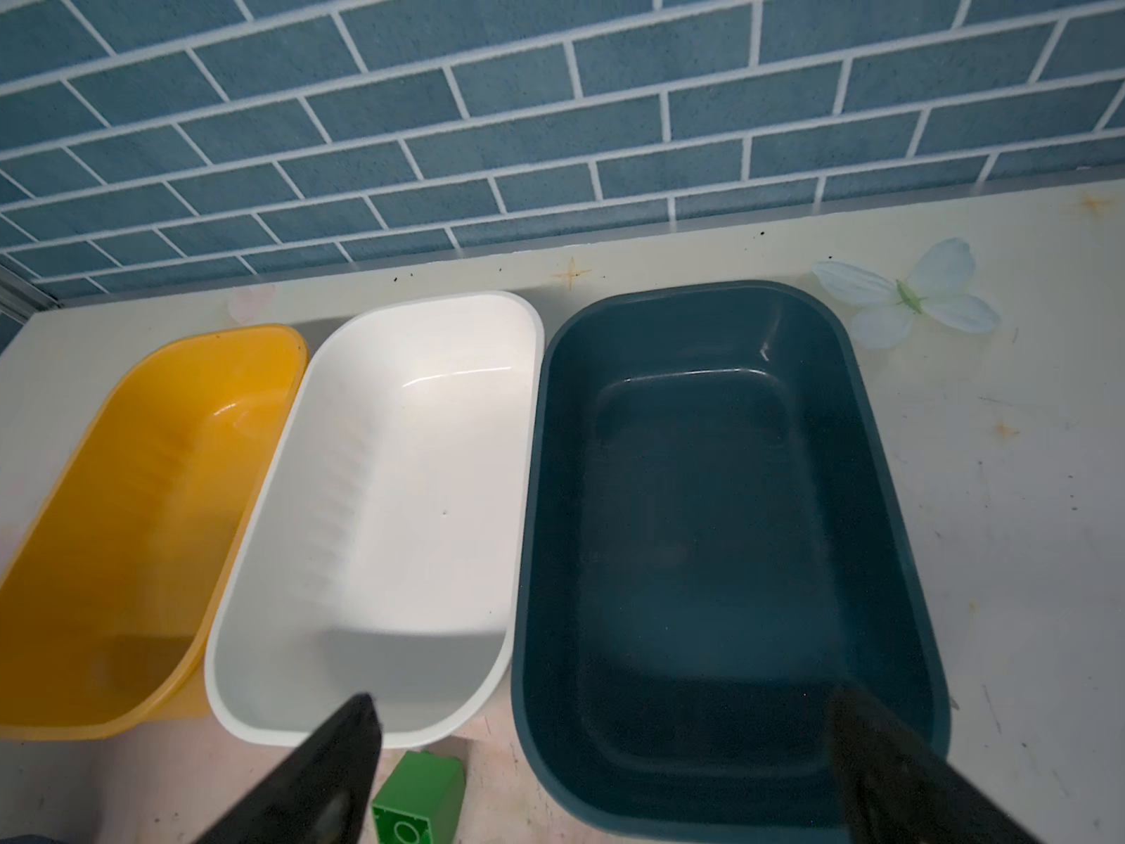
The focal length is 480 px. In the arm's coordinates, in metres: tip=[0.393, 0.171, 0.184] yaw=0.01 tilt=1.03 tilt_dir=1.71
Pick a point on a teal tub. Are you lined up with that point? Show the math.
Teal tub: pixel (714, 511)
Going straight down, the gripper lands at: (666, 736)
Gap right in the image ≈ 0.037 m
Gap up in the image ≈ 0.107 m
Image right, in the arm's axes = (cos(yaw), sin(yaw)) = (cos(0.01), sin(0.01)) = (1.000, 0.010)
Image up, in the arm's axes = (-sin(yaw), cos(yaw)) = (-0.010, 1.000)
Move = gap right * image right + gap up * image up = 0.037 * (1.000, 0.010) + 0.107 * (-0.010, 1.000) = (0.036, 0.107) m
Goal = tip + move = (0.393, 0.171) + (0.036, 0.107) = (0.429, 0.278) m
Distance to move = sqrt(0.036^2 + 0.107^2) = 0.113 m
Lined up (within 0.02 m)? 0.113 >= 0.02, so no
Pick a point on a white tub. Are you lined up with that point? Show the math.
White tub: pixel (387, 511)
Going straight down, the gripper lands at: (666, 736)
Gap right in the image ≈ -0.179 m
Gap up in the image ≈ 0.125 m
Image right, in the arm's axes = (cos(yaw), sin(yaw)) = (cos(0.01), sin(0.01)) = (1.000, 0.010)
Image up, in the arm's axes = (-sin(yaw), cos(yaw)) = (-0.010, 1.000)
Move = gap right * image right + gap up * image up = -0.179 * (1.000, 0.010) + 0.125 * (-0.010, 1.000) = (-0.180, 0.123) m
Goal = tip + move = (0.393, 0.171) + (-0.180, 0.123) = (0.213, 0.294) m
Distance to move = sqrt((-0.180)^2 + 0.123^2) = 0.218 m
Lined up (within 0.02 m)? 0.218 >= 0.02, so no
